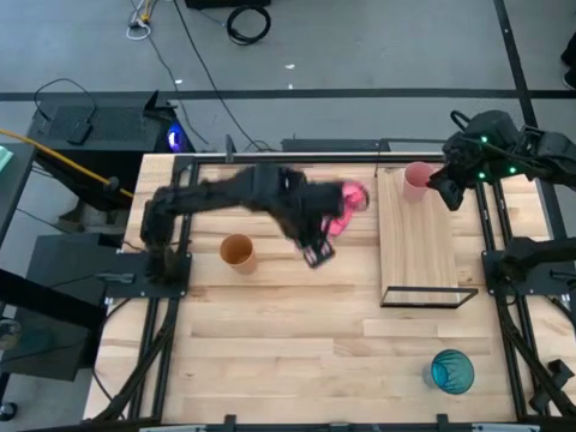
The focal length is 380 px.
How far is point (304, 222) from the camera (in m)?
0.693
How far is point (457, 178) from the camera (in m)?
0.766
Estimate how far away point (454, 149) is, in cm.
71.0
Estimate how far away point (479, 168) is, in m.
0.721
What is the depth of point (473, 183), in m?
0.750
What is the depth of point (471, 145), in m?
0.735
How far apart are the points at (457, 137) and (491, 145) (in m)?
0.082
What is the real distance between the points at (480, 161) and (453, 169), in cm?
10.0
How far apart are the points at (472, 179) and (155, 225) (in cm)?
58.6
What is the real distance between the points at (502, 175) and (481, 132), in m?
0.106
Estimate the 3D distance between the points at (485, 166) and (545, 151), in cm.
11.0
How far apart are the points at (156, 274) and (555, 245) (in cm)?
90.4
